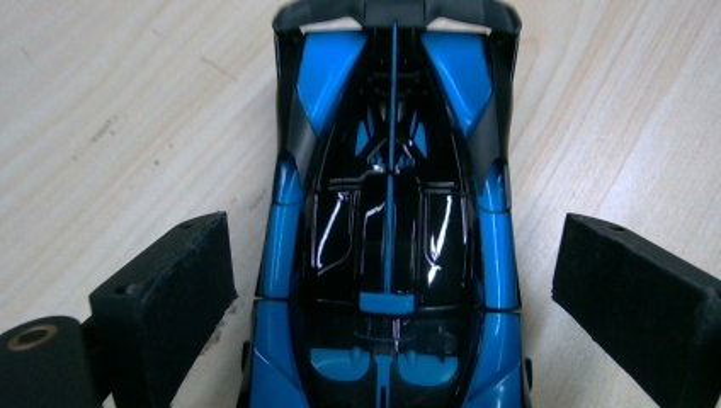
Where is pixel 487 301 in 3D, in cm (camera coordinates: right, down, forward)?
(2.6, 2.0, 7.7)

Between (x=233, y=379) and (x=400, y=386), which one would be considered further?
(x=233, y=379)

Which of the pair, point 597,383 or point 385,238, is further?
point 597,383

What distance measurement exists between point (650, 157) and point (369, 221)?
0.354 ft

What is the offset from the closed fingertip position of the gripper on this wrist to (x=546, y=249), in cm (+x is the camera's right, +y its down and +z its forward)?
(5.0, 0.7, 0.3)

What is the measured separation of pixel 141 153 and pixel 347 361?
109 mm

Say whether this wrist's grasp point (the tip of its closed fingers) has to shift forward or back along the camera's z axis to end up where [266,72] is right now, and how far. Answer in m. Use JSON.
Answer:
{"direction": "forward", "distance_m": 0.029}

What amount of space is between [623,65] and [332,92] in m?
0.118

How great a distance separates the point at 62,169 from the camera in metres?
0.134

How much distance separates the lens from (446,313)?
3.06 inches

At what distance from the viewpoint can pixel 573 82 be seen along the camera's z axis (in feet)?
0.443

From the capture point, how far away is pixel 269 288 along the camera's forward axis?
0.079m

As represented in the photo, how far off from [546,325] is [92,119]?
17.5 centimetres

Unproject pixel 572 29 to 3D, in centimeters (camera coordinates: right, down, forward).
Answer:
(8.2, -6.8, 14.2)

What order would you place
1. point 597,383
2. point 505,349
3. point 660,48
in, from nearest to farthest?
point 505,349 → point 597,383 → point 660,48

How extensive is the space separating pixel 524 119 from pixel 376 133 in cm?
7.2

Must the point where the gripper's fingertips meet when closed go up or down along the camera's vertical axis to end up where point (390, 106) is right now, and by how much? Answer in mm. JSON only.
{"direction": "up", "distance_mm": 30}

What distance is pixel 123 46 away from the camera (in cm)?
15.0

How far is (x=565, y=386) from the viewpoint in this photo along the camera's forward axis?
0.344ft

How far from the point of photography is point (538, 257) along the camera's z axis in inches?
4.58

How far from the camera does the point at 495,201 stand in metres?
0.081

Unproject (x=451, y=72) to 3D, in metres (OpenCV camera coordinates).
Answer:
(0.021, -0.031, 0.086)

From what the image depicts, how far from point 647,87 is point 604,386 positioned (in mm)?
105

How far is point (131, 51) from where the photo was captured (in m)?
0.149

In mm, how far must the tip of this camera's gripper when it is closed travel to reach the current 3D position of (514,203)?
43

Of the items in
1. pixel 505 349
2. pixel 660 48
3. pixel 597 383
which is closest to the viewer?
pixel 505 349
